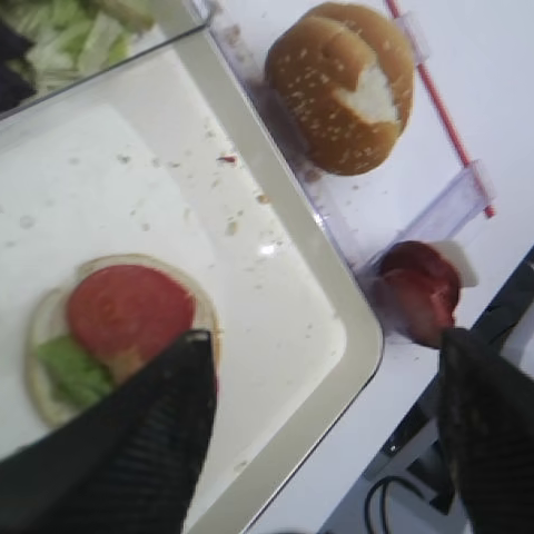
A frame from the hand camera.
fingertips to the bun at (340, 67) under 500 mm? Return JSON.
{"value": true}
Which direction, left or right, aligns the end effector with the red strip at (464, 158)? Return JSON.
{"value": "right"}
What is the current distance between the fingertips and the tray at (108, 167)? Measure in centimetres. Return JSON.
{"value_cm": 19.5}
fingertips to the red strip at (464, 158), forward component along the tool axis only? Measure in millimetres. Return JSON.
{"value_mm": 343}
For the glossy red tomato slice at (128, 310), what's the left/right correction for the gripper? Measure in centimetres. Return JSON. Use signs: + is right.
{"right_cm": -8.8}
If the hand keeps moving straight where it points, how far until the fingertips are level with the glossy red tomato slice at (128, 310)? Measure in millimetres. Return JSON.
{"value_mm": 117}
